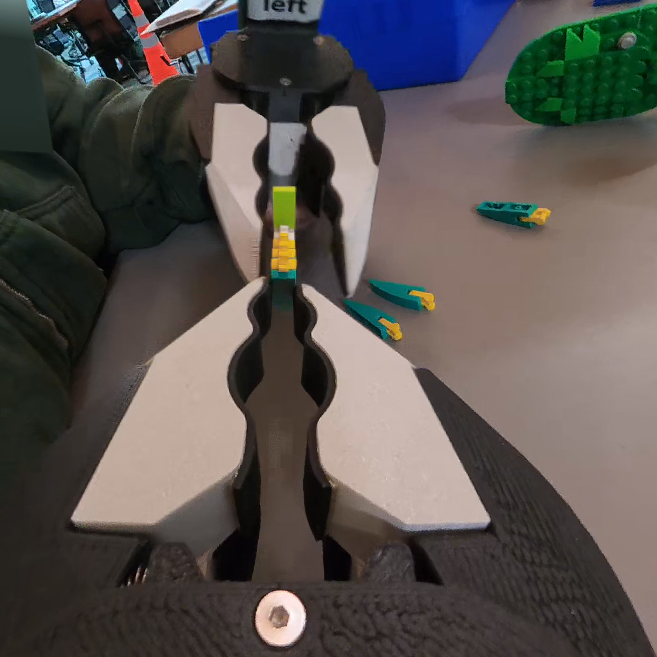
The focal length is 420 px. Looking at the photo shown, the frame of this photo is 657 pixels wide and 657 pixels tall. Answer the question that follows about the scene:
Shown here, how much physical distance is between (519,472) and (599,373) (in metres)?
0.133

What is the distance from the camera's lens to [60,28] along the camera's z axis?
3868mm

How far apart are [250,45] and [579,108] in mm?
209

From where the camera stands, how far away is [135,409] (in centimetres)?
8.1

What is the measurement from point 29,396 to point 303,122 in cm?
19.7

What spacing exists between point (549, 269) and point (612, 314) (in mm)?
37

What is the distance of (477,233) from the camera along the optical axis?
0.259 m

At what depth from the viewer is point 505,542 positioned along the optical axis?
0.214ft

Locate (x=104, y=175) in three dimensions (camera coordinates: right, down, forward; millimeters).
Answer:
(-182, -124, 324)

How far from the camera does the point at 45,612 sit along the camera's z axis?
51mm

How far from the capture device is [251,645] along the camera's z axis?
0.048 metres

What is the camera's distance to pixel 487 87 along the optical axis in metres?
0.368

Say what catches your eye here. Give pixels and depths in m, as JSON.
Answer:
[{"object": "desk", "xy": [546, 393], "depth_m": 0.185}, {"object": "green studded leaf", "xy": [606, 64], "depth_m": 0.256}, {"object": "lego strip", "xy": [283, 250], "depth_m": 0.142}]

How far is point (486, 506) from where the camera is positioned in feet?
0.229

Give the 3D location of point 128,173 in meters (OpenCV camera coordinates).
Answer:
(-0.161, -0.124, 0.322)
